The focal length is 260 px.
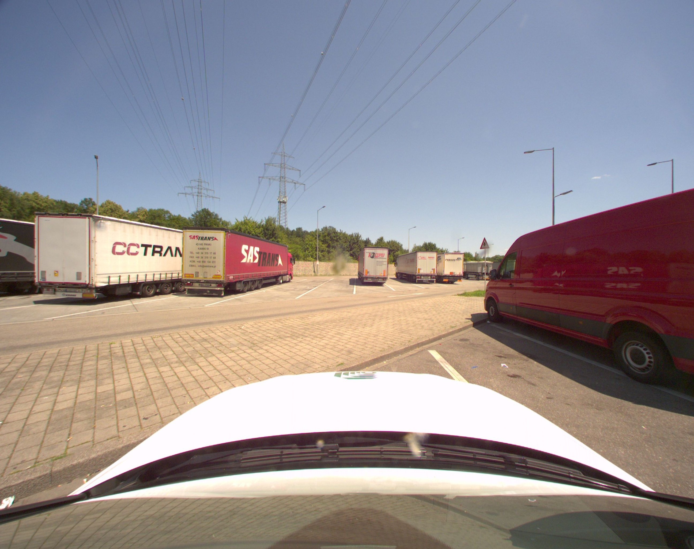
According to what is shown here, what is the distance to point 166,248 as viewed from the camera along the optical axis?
1574 centimetres

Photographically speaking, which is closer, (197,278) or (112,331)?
(112,331)

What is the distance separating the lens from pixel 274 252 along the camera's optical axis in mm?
23940

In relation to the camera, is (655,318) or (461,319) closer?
(655,318)

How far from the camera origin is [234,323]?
7.70 m

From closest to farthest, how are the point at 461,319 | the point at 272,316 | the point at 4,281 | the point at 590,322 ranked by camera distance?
the point at 590,322
the point at 461,319
the point at 272,316
the point at 4,281

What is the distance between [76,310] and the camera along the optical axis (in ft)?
34.7

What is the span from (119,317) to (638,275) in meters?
13.4

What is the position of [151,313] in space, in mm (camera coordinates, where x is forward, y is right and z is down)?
(10010, -7705, 1542)

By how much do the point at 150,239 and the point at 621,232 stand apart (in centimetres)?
1873

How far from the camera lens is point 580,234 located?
15.5 feet

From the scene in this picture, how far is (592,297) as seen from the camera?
433 cm

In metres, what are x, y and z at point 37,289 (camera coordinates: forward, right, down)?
(14.91, -18.08, 0.96)

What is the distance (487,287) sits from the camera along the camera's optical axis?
27.7 ft

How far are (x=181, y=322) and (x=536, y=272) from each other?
973 centimetres

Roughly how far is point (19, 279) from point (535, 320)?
23.3 m

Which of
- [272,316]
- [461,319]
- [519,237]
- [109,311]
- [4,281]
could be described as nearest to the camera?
[519,237]

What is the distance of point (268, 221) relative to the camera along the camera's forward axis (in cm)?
4693

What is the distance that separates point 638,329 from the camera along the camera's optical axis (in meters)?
3.67

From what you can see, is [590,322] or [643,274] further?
[590,322]

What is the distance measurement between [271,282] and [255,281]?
4969 mm

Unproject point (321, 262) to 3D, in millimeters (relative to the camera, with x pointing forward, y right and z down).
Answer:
(50066, -5810, -1922)

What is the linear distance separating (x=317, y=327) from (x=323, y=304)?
19.8 ft
